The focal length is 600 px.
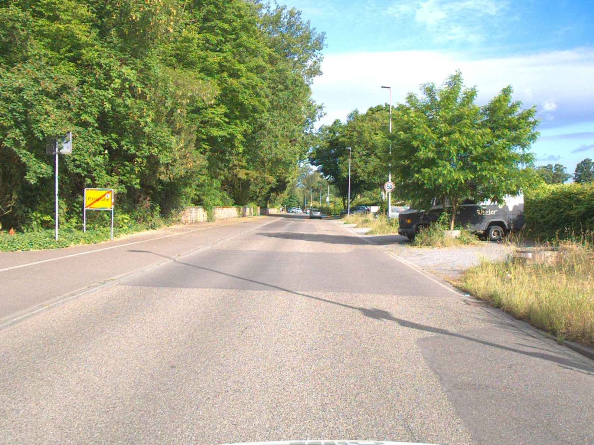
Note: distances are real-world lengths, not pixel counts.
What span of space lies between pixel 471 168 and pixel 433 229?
3040 mm

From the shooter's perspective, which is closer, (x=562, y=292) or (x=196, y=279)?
(x=562, y=292)

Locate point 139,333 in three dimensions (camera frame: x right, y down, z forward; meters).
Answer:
(-1.84, 1.23, 7.01)

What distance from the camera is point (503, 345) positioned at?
6.79 meters

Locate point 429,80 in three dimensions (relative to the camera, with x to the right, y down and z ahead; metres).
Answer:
(5.07, -5.18, 22.82)

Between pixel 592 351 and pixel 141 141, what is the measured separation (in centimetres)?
1986

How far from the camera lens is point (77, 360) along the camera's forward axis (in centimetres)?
583

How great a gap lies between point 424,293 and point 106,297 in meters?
5.46

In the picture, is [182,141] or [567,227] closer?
[567,227]

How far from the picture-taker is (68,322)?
758cm

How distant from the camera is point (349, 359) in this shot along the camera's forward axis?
5991mm

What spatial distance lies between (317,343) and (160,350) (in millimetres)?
1685

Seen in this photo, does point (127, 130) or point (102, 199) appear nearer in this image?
point (102, 199)

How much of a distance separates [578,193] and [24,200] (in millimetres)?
20417

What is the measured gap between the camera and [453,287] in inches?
464

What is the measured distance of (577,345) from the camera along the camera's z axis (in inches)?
268

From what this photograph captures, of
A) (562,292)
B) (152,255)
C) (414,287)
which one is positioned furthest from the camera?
(152,255)

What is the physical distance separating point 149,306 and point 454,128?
15505mm

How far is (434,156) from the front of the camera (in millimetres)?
21511

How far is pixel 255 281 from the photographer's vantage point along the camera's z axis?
11.8 meters

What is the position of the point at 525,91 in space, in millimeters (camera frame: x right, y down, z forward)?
(8507, -4678, 22207)

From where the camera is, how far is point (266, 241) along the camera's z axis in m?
24.1

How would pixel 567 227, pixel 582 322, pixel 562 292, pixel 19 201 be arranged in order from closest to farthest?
pixel 582 322 → pixel 562 292 → pixel 19 201 → pixel 567 227
